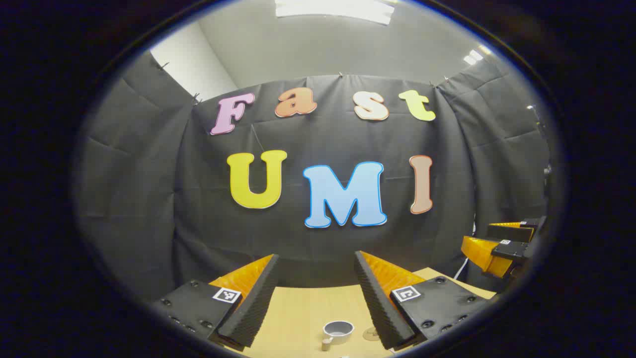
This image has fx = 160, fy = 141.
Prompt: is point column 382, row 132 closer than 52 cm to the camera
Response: nope

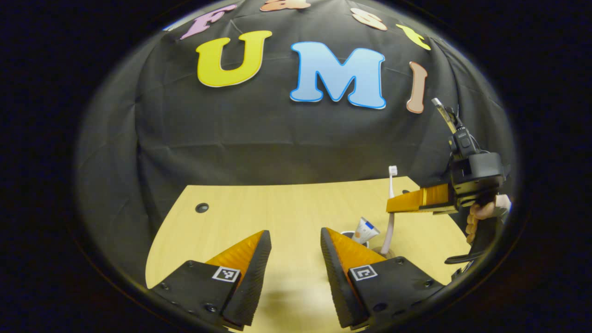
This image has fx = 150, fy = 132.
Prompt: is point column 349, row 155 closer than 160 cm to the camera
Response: yep

